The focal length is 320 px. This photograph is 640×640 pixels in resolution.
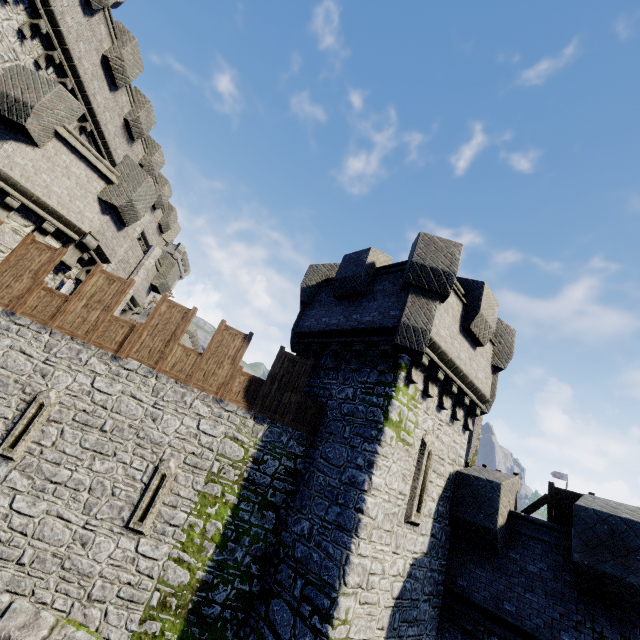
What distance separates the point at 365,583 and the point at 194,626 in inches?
166

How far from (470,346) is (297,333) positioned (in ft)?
20.3

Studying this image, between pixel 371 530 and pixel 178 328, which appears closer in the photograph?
pixel 371 530

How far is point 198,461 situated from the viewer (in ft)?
28.5

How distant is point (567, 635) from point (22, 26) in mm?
23492

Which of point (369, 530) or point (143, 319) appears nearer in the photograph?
point (369, 530)

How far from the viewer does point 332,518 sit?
7.84 metres

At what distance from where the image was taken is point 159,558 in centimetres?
780

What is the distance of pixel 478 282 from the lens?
1094 centimetres

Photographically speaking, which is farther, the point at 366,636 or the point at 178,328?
the point at 178,328

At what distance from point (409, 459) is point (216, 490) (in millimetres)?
5288

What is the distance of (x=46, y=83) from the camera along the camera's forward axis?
9844 mm

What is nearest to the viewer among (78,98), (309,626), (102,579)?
(309,626)

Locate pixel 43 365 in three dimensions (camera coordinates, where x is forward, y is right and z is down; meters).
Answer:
(8.43, -7.28, 1.20)

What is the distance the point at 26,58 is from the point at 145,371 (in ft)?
40.0

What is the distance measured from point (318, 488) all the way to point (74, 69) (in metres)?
17.9

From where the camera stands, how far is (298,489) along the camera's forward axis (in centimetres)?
899

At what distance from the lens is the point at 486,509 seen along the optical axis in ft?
30.2

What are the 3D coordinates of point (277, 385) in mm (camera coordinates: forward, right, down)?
(9867, -1310, 2020)

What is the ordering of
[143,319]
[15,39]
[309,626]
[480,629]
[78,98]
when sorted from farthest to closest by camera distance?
[143,319], [78,98], [15,39], [480,629], [309,626]

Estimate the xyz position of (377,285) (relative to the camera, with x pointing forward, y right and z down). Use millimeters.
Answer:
(10742, 1930, -1158)

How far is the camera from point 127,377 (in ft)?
29.1

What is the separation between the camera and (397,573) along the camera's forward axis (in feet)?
26.6
